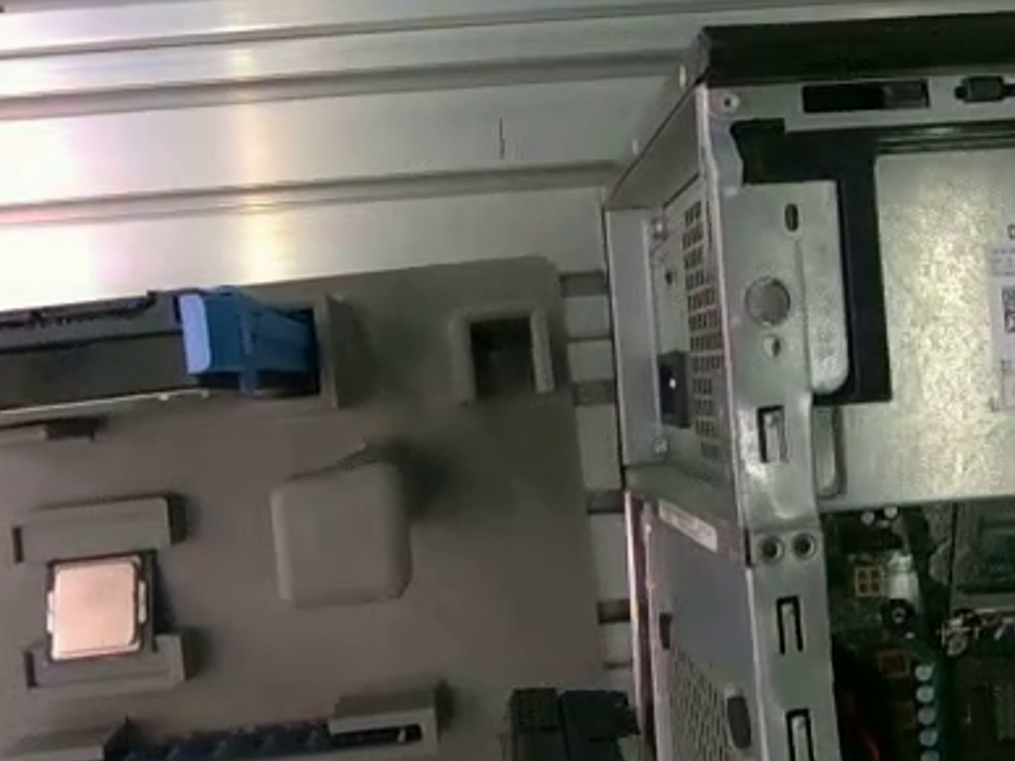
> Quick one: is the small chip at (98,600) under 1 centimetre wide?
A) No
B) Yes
A) No
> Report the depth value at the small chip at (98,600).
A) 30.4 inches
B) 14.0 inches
B) 14.0 inches
